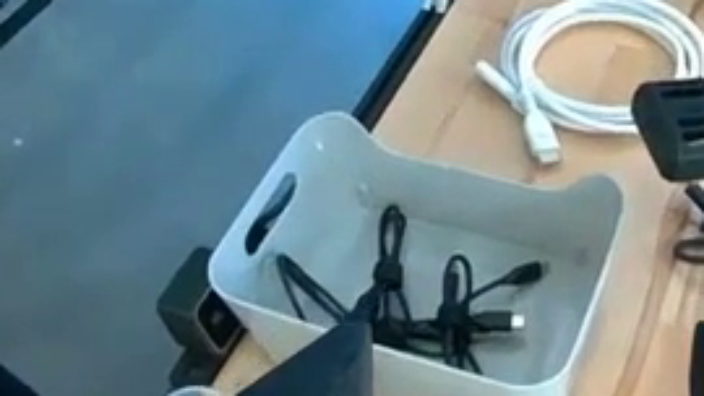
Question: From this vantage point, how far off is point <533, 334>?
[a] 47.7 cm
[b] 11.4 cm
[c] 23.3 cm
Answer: a

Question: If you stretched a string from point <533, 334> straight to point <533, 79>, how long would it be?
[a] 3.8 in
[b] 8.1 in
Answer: b

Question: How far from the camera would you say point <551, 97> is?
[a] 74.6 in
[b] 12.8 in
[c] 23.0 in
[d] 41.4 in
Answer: c

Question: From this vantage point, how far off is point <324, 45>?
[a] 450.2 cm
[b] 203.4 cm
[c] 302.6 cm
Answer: b

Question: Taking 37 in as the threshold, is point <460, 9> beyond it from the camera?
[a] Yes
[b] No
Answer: b

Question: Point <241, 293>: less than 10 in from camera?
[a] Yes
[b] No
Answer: b

